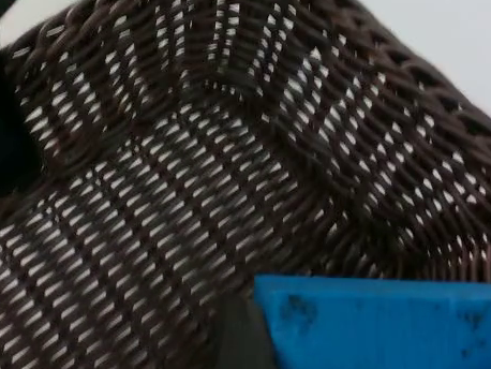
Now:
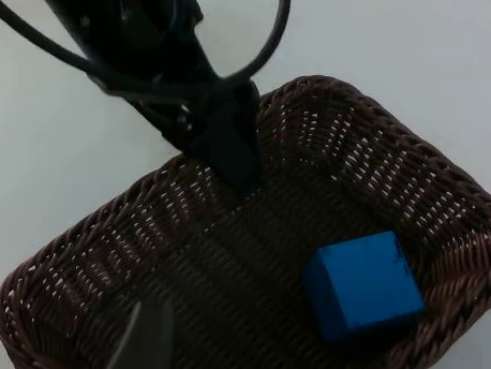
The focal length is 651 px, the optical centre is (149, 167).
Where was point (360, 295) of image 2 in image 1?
out of view
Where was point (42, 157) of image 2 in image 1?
hidden
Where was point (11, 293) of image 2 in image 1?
out of view
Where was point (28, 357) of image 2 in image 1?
out of view
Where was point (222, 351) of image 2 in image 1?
out of view
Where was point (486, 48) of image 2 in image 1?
out of view
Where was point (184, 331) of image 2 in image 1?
out of view
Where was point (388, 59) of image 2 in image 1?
hidden
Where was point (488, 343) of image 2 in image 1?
out of view
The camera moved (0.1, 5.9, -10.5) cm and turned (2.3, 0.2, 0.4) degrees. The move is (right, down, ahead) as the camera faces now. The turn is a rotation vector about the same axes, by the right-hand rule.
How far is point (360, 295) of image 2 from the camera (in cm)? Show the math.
In image 1: out of view, so can't triangulate
Depth by eye ~ 39.1 cm
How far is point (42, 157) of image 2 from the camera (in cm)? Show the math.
In image 1: hidden, so can't triangulate
Depth by eye ~ 52.0 cm
